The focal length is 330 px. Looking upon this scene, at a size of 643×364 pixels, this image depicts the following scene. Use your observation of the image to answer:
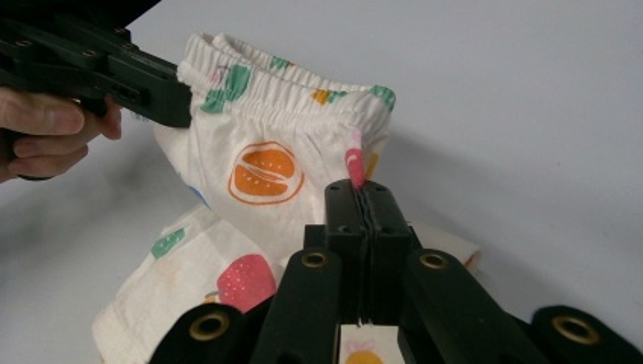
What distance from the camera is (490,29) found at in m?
0.222

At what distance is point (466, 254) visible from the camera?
140mm

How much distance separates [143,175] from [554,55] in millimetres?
294

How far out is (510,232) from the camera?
0.472 feet

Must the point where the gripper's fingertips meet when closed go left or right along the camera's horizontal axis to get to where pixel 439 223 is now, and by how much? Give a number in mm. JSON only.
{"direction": "right", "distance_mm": 47}

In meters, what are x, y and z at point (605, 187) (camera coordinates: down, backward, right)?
(0.002, -0.141, 0.123)

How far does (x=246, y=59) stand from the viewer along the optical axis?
14.1 cm

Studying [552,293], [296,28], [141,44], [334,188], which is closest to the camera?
[334,188]

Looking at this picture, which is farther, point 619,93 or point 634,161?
point 619,93

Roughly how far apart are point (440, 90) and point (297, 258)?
17.4 cm

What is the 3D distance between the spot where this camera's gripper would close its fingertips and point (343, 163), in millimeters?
13

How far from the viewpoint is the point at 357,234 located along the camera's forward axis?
0.074 m

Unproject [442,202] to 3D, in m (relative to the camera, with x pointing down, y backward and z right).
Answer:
(0.010, -0.163, 0.060)

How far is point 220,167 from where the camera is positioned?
141 mm

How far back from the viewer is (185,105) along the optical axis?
0.479ft

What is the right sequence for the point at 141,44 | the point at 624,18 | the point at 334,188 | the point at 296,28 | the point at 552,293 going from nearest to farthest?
the point at 334,188
the point at 552,293
the point at 624,18
the point at 296,28
the point at 141,44

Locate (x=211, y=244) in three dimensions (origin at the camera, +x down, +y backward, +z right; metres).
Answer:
(0.034, -0.179, -0.060)

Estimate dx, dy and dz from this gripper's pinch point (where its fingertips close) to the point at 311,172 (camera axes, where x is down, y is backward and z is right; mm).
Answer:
(-10, -13, -12)

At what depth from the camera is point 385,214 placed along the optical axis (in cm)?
8.1

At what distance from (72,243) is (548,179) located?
1.018 feet

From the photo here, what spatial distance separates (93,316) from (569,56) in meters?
0.321

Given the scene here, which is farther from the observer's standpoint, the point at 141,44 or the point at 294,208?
the point at 141,44

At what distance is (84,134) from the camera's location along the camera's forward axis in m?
0.199

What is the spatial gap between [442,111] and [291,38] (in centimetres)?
17.4

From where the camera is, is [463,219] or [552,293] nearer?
[552,293]

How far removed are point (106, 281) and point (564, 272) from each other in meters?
0.250

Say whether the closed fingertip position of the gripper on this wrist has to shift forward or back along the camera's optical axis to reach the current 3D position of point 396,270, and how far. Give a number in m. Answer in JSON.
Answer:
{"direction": "back", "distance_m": 0.039}
